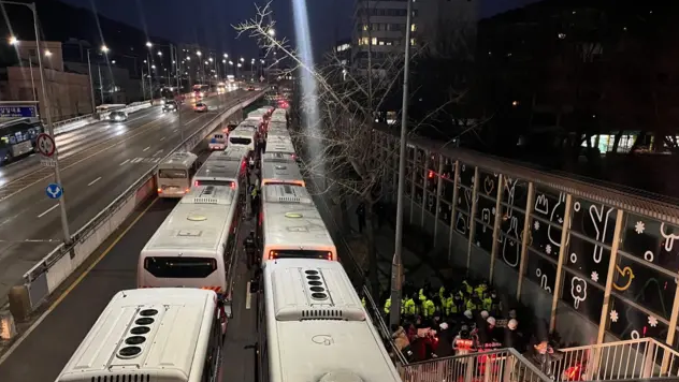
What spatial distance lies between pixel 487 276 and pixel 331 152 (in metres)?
9.23

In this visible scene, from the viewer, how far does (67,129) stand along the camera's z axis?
47.5 meters

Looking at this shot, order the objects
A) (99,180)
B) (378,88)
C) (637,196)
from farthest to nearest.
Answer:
(99,180), (378,88), (637,196)

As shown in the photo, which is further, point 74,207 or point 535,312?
point 74,207

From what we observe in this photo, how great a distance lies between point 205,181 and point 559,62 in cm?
2137

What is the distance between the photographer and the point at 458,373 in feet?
24.5

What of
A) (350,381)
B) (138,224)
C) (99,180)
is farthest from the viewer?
(99,180)

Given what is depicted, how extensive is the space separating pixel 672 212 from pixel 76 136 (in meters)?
47.4

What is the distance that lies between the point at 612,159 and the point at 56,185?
28.4 metres

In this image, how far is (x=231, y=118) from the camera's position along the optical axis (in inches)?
2528

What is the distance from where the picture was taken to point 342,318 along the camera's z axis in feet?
24.9

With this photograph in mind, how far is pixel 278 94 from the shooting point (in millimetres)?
71956

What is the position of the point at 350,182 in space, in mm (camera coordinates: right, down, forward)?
(383, -276, 16265)

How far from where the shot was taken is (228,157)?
81.3 feet

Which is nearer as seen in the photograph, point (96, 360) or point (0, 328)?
point (96, 360)

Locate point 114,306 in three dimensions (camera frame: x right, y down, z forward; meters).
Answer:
(-3.56, 1.82, 7.56)

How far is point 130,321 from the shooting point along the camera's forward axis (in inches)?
275

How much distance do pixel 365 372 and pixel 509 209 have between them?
29.4 ft

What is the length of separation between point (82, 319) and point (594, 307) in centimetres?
1202

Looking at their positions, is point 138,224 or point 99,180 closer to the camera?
point 138,224

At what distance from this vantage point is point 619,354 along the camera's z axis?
926 cm

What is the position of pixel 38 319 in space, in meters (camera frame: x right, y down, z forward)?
(-7.41, 3.16, 11.77)

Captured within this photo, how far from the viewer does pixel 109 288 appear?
13.8 m
